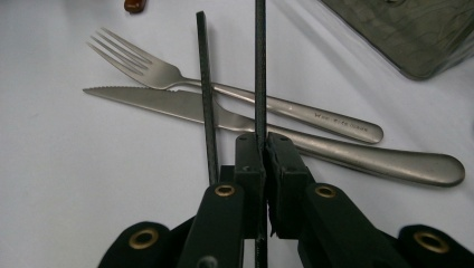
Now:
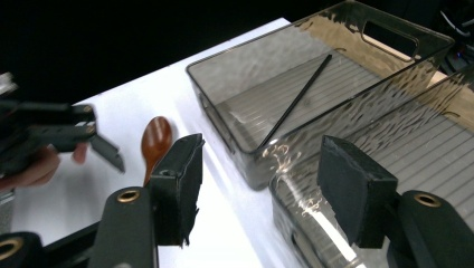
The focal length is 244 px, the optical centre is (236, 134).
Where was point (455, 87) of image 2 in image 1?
out of view
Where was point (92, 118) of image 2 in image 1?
out of view
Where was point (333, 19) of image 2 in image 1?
out of view
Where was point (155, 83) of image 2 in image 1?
out of view
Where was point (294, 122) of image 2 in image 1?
out of view
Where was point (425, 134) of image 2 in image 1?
out of view
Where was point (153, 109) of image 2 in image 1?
out of view
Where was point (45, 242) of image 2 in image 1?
[32, 5]
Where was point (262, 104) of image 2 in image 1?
out of view
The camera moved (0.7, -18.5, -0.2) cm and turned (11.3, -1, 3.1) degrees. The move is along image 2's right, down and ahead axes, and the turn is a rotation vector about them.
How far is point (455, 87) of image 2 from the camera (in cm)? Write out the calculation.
Match in image 1: out of view, so can't triangulate
Depth by eye ≈ 25.1 cm
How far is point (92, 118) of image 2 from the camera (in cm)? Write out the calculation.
Match in image 1: out of view, so can't triangulate
Depth by eye ≈ 23.0 cm
